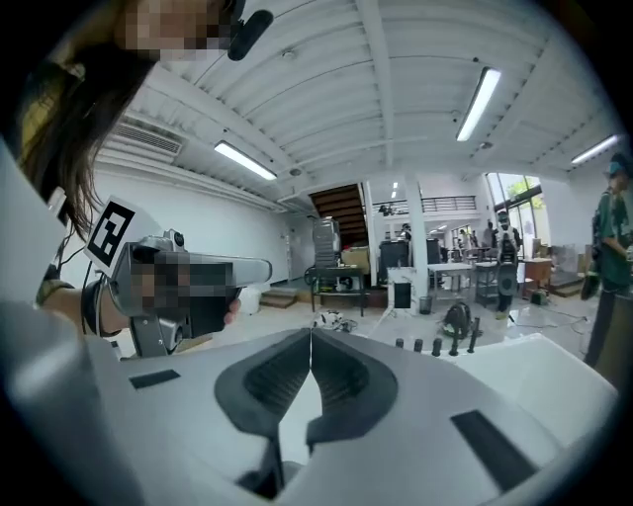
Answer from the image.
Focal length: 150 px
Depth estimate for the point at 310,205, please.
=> Around 442.3 centimeters.
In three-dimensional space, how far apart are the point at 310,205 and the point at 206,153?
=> About 308.3 centimeters.
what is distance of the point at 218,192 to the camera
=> 254.0 centimeters from the camera.
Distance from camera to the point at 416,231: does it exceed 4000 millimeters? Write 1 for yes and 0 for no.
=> 0
